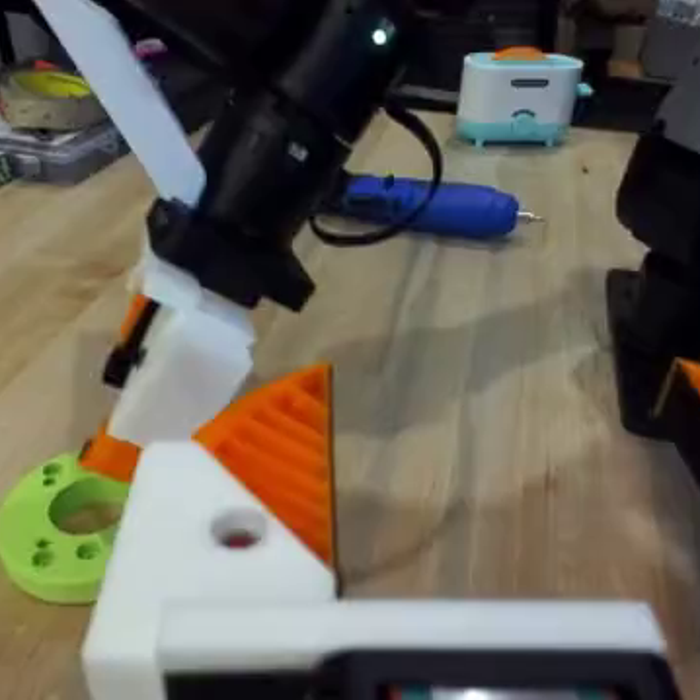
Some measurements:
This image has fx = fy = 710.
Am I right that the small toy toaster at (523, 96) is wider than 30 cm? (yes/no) No
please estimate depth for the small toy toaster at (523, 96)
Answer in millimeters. Approximately 811 mm.
